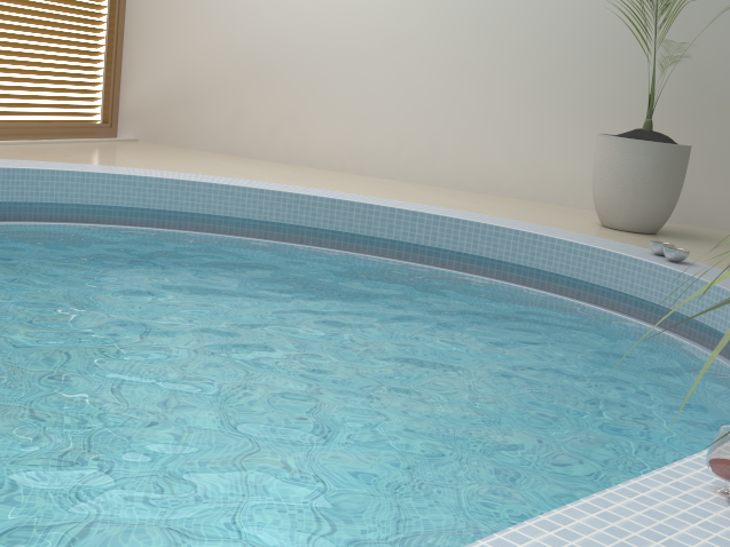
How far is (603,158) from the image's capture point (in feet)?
23.0

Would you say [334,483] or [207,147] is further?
[207,147]

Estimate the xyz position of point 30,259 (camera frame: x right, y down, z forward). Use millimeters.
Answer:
(-1676, -71, 5152)

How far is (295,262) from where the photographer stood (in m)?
5.88

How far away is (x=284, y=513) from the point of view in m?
2.55

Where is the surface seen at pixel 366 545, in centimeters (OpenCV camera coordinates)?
(0, 65, 243)

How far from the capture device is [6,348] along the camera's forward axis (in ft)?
12.0

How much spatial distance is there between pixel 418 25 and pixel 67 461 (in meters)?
6.43

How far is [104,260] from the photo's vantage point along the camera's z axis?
5335 millimetres

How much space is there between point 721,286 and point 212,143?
5629mm

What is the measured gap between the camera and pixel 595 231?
6.86 meters

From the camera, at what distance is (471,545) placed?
172 cm

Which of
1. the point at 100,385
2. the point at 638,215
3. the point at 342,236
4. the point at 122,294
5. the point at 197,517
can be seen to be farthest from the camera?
the point at 638,215

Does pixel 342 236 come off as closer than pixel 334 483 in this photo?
No

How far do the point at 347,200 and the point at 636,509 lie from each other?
14.8 feet

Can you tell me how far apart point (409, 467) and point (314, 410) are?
52 centimetres

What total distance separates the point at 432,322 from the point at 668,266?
1310 millimetres

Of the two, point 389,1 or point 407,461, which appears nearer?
point 407,461

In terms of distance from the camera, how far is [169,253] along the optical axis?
572 centimetres

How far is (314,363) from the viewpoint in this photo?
12.8 ft

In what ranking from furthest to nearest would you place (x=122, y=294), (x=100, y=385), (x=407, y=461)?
(x=122, y=294)
(x=100, y=385)
(x=407, y=461)

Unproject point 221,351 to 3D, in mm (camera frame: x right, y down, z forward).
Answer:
(-548, 301, 3909)

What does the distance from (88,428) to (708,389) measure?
2529mm
